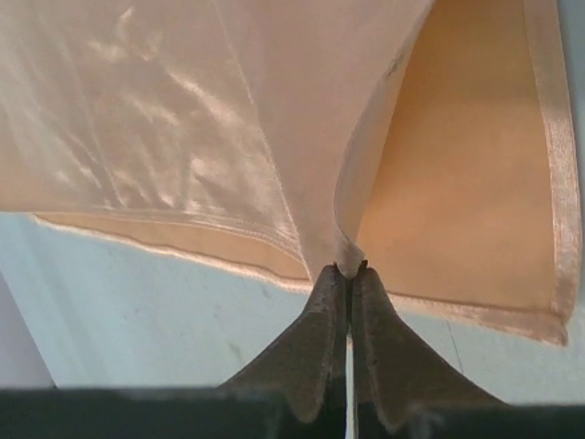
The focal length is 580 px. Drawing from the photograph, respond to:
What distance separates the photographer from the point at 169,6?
244mm

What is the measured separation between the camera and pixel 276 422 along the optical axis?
34 mm

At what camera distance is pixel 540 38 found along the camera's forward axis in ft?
0.44

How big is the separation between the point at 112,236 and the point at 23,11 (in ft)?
0.49

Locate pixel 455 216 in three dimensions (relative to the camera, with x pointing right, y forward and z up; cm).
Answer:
(5.2, 18.0, 0.1)

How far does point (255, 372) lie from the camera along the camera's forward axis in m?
0.08

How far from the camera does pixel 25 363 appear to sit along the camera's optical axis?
86.1 centimetres

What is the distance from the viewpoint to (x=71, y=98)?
0.33 meters

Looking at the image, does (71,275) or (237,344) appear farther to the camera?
(71,275)

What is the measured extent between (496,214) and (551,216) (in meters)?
0.02

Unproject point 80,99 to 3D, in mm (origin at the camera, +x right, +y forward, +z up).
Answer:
(-115, 327, 66)

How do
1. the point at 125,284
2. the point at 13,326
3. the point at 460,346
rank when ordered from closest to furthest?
the point at 460,346 → the point at 125,284 → the point at 13,326

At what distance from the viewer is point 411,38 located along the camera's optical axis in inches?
6.45

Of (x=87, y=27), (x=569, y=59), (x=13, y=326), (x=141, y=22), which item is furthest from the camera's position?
(x=13, y=326)

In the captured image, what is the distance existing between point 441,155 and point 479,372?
0.08 metres

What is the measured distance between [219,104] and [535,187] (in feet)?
0.47

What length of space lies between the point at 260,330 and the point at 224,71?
14.0 cm

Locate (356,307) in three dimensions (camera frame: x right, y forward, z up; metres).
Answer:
(0.013, 0.111, -0.017)

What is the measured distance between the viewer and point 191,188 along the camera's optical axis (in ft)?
0.94

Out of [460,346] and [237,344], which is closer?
[460,346]

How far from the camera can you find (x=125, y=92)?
0.29 meters

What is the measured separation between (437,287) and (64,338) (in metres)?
0.54

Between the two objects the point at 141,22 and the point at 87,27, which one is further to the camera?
the point at 87,27
